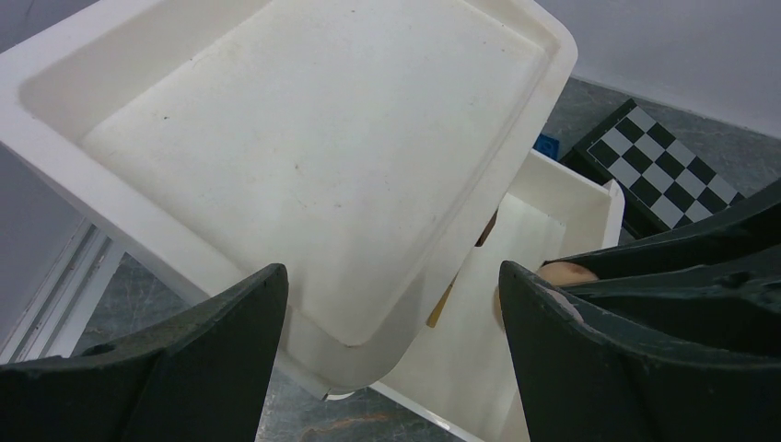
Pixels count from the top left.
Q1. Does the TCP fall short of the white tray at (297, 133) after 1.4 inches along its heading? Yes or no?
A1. Yes.

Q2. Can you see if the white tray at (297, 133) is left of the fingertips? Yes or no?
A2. Yes.

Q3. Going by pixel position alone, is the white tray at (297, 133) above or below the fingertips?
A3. Above.

